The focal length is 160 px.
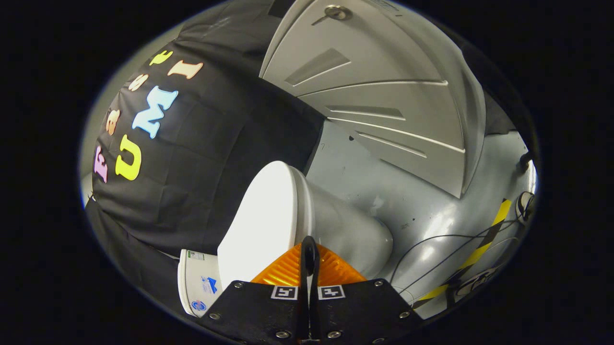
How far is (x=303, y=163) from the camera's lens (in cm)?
108.5

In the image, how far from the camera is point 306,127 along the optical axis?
1.038 meters

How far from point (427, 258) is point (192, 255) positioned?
0.690 m

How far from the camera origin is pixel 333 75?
162 millimetres

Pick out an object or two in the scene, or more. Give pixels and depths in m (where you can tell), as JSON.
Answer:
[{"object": "toilet lid", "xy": [266, 220]}, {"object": "toilet bowl", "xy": [355, 230]}, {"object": "pale panelled door", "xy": [379, 96]}, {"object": "yellow-and-black tape strip", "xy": [489, 235]}, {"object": "grey floor", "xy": [431, 211], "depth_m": 0.350}]

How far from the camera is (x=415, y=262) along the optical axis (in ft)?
0.982

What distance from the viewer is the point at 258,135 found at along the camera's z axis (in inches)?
34.96

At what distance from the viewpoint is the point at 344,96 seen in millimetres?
214

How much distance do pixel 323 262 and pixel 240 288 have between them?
6.7 centimetres

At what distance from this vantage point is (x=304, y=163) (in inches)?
42.79

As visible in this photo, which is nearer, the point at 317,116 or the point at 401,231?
the point at 401,231

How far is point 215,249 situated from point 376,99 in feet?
4.278

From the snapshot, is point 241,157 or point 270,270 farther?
point 241,157

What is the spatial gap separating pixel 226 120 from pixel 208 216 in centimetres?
70.0

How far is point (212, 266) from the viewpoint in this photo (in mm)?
340

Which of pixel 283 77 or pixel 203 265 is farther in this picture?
pixel 203 265

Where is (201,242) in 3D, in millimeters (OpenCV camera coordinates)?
(-794, 523, 838)

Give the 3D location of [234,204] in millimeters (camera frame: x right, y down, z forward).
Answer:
(-493, 187, 915)
